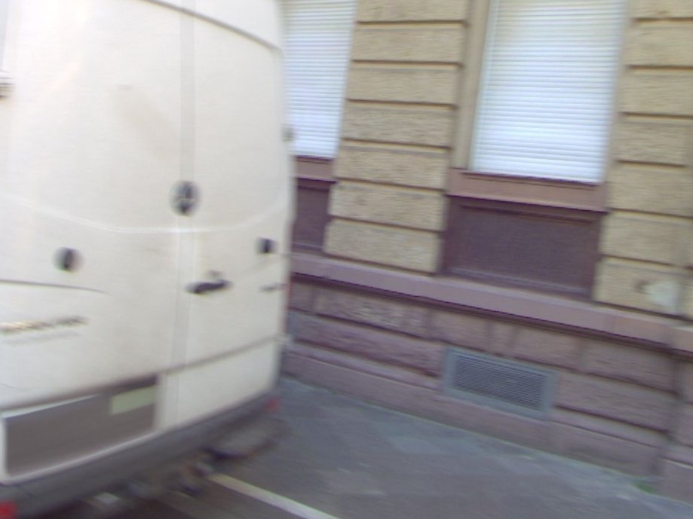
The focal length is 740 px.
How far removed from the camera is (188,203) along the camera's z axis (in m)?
2.87

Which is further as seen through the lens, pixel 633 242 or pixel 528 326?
pixel 528 326

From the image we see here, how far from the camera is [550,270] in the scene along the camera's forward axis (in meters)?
5.42

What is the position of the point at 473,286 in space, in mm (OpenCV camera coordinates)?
(932, 186, 5504)

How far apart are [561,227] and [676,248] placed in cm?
79

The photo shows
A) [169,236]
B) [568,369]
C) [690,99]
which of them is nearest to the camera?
[169,236]

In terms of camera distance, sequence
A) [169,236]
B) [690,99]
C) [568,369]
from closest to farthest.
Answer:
[169,236] < [690,99] < [568,369]

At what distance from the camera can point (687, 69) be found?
15.9ft

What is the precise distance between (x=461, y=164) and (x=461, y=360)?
1.41 metres

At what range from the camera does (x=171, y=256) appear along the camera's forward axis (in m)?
2.83

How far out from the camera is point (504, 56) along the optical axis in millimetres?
5716

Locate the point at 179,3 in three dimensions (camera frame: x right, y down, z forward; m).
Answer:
(-0.64, -0.94, 2.77)

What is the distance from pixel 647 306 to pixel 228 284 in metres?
3.01

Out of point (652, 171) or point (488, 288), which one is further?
point (488, 288)

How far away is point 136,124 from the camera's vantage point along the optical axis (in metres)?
2.64

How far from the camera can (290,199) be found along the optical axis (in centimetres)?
366

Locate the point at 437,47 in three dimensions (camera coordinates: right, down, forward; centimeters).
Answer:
(69, -155, 561)

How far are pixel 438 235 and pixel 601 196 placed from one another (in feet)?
3.95

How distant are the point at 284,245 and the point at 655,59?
115 inches

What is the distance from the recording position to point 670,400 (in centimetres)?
485

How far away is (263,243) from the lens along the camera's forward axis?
337 cm

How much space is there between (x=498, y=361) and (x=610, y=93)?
2013mm

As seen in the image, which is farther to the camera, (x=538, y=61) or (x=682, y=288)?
(x=538, y=61)
